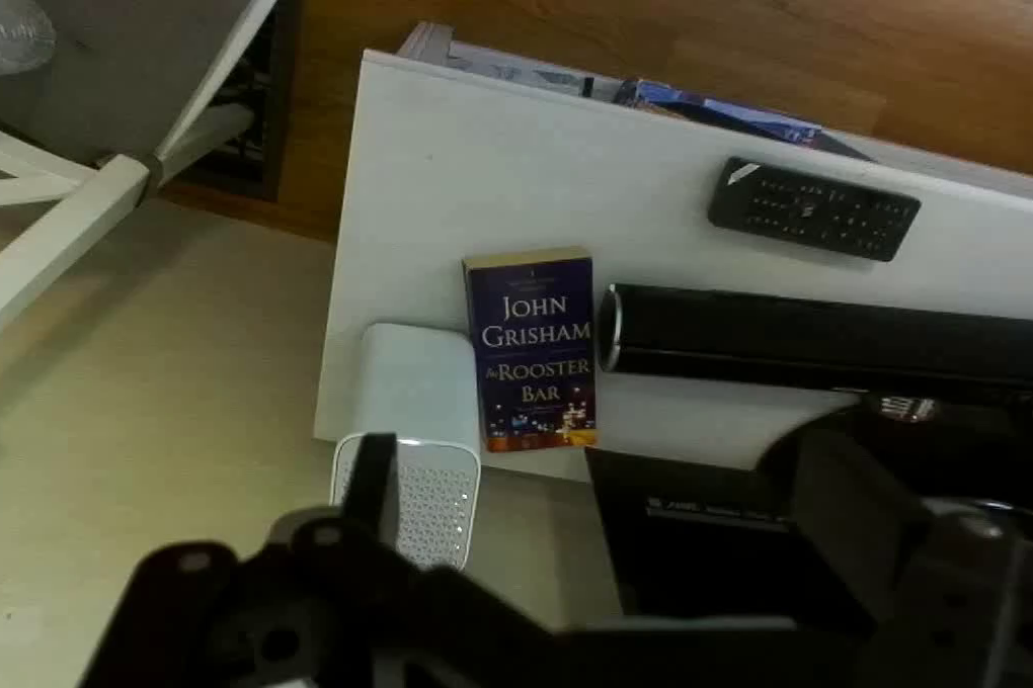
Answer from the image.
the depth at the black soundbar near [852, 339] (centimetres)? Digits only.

61.8

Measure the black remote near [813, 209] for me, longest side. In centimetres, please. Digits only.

16.7

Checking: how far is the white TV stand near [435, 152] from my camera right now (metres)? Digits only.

0.600

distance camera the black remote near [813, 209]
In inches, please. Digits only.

23.6

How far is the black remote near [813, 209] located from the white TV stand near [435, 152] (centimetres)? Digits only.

30.9

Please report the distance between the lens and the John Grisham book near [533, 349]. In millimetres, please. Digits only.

669

